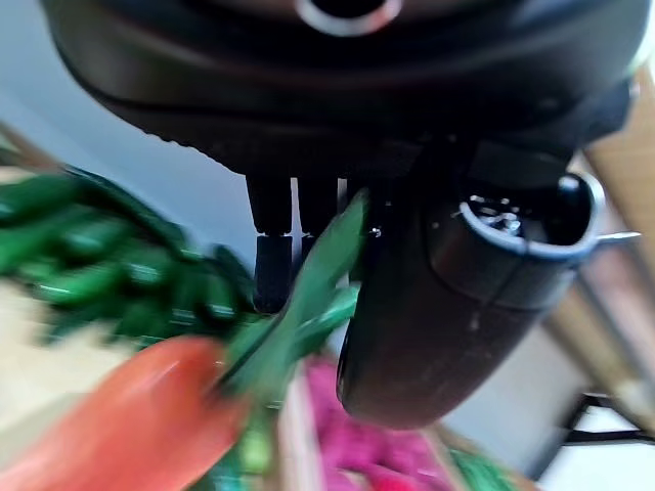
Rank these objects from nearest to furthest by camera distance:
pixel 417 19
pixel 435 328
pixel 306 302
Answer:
pixel 417 19, pixel 435 328, pixel 306 302

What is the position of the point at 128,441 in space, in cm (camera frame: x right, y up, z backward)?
(-7.1, -6.0, -10.1)

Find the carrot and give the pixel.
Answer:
(114, 429)

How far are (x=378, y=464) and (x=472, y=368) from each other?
1.414ft

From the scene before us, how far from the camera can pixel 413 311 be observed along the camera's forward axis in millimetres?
63

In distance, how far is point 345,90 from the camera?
4.6 cm

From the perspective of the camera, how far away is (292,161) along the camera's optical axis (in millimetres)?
69

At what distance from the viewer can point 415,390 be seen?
7.6 cm

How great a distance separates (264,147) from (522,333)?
6.3 centimetres

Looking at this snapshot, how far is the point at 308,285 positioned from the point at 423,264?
4.6cm

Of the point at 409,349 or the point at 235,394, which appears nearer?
the point at 409,349

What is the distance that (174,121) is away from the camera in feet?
0.18

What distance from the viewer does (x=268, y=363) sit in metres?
0.10

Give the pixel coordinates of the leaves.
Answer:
[300, 306]

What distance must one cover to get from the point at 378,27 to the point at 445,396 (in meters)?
0.07

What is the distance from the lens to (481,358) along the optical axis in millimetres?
66

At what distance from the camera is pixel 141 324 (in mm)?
333

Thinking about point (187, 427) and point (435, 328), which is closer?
point (435, 328)

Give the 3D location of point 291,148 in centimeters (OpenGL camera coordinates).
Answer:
(-1.1, 2.2, -6.2)
